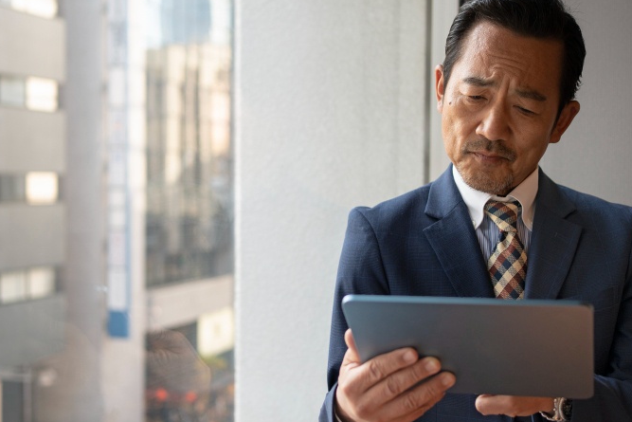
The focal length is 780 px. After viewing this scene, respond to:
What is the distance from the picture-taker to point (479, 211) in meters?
1.28

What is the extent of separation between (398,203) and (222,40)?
129 cm

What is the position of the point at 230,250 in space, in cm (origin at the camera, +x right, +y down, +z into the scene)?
(-26, 12, 242)

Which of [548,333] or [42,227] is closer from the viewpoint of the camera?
[548,333]

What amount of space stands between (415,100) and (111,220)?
1.01 metres

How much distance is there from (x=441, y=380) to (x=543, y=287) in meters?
0.32

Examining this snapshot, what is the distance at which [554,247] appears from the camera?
1.24m

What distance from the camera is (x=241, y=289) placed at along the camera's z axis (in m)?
2.40

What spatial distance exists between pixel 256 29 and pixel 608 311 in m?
1.50

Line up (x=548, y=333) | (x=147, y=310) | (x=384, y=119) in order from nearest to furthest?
1. (x=548, y=333)
2. (x=147, y=310)
3. (x=384, y=119)

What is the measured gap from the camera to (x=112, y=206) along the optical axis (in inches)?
76.4

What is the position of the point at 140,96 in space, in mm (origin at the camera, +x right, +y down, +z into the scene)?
(-480, -314, 2150)

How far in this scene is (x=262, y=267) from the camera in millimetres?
2391

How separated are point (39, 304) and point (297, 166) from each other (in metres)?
1.03

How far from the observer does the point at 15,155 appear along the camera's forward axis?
1455 mm

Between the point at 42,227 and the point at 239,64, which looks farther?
the point at 239,64

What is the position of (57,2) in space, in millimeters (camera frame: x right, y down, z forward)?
(-546, -441, 1666)

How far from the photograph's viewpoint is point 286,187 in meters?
2.37

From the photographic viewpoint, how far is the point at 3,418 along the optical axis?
4.36 feet

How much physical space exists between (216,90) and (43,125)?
3.00ft

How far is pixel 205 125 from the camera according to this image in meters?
2.39

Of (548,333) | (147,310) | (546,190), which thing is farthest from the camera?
(147,310)

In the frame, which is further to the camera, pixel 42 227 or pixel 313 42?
pixel 313 42
